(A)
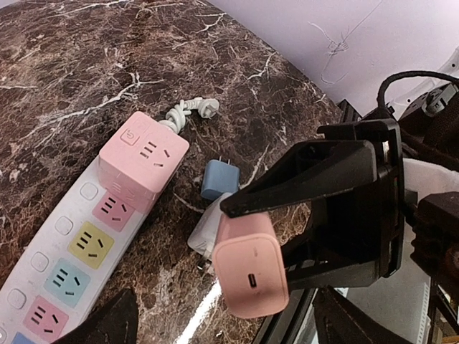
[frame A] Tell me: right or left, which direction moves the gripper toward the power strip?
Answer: left
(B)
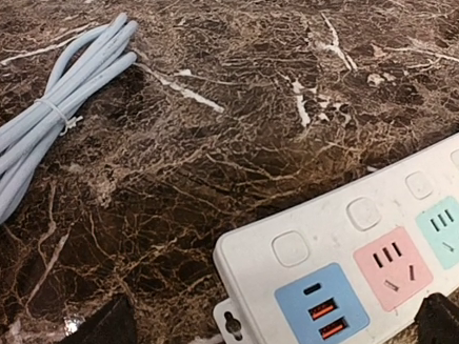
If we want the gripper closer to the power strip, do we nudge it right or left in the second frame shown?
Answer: right
